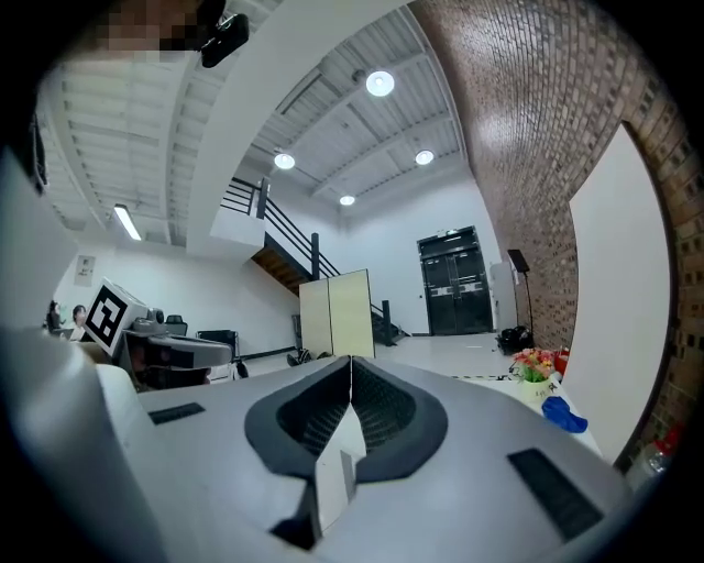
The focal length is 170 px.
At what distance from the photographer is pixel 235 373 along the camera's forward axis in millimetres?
1936

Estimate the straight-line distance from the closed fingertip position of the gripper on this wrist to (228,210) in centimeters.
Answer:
365.3

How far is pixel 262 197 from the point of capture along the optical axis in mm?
3339

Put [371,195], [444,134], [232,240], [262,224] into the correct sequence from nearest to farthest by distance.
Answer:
[232,240] → [262,224] → [444,134] → [371,195]

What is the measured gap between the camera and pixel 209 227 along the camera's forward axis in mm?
2085

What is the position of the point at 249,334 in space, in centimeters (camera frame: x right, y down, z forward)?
(-265.8, 147.8, 372.9)

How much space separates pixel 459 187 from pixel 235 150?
623.0 centimetres

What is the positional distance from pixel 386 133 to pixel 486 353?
245.43 inches

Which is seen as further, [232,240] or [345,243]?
[345,243]

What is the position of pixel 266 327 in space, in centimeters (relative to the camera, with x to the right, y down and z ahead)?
(-235.5, 136.6, 414.6)

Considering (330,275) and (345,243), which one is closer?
(330,275)

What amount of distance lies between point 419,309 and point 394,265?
71.27 inches

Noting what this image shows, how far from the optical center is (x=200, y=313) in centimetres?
295.6

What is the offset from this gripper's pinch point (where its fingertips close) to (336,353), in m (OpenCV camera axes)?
(-0.311, 1.399, 2.874)

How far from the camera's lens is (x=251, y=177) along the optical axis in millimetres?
4270

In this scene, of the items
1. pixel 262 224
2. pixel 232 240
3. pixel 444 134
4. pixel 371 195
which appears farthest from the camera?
pixel 371 195

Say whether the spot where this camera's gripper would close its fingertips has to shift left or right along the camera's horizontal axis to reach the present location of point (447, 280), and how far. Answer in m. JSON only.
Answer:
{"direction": "right", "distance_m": 3.048}

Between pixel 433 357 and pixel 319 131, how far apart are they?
6428 millimetres

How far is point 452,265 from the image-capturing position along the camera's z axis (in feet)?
15.920

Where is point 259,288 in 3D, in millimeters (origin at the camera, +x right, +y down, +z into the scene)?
(-2578, 311, 4204)

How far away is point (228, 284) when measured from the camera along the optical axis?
3.580 m

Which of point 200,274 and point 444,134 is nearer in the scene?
point 200,274

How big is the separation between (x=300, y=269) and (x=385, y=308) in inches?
100.31

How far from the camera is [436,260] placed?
17.038ft

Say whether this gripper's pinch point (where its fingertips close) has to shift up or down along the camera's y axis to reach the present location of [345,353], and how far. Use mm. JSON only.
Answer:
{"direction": "down", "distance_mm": 1335}

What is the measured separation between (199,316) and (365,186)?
7.118m

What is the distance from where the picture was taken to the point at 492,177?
2.621 meters
